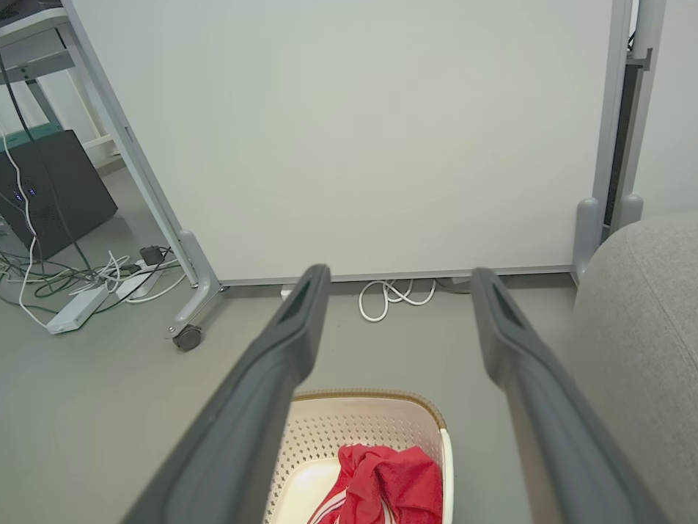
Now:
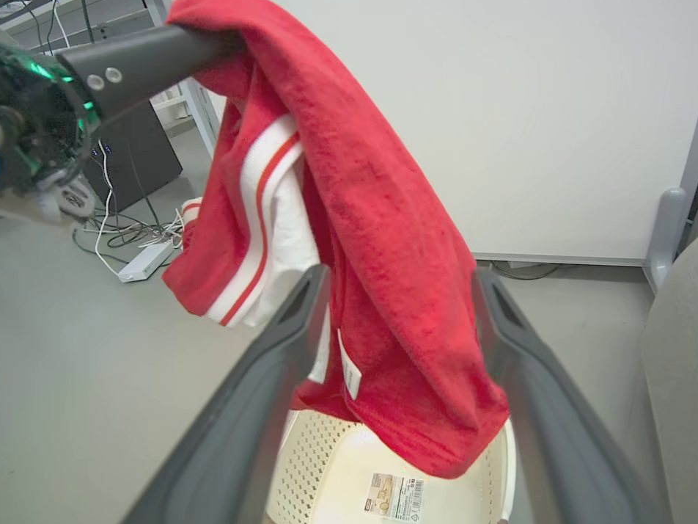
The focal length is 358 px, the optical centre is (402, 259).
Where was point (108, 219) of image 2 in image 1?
[34, 267]
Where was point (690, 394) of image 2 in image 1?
[604, 389]
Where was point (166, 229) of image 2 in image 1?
[99, 273]
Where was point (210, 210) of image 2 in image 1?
moved
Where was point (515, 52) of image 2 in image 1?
[431, 83]
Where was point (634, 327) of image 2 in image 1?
[568, 329]
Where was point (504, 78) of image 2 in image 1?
[423, 107]
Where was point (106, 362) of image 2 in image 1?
[35, 423]
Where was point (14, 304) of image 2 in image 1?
out of view
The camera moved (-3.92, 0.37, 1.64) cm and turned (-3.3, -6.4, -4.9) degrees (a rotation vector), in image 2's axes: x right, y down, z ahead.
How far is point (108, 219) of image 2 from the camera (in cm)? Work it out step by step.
Match in image 1: (34, 267)
Lens distortion: too large to triangulate
Estimated depth: about 161.3 cm
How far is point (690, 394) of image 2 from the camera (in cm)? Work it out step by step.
Match in image 1: (604, 389)
Lens distortion: too large to triangulate
Estimated depth: about 34.2 cm
